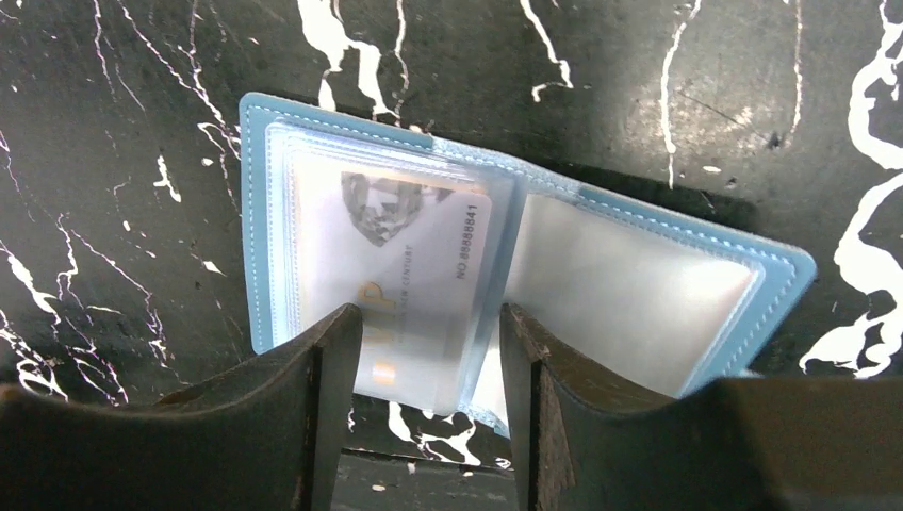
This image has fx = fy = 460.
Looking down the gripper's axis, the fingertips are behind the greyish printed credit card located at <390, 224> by 11 millimetres.
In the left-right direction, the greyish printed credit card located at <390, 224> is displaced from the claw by 10 millimetres to the left.
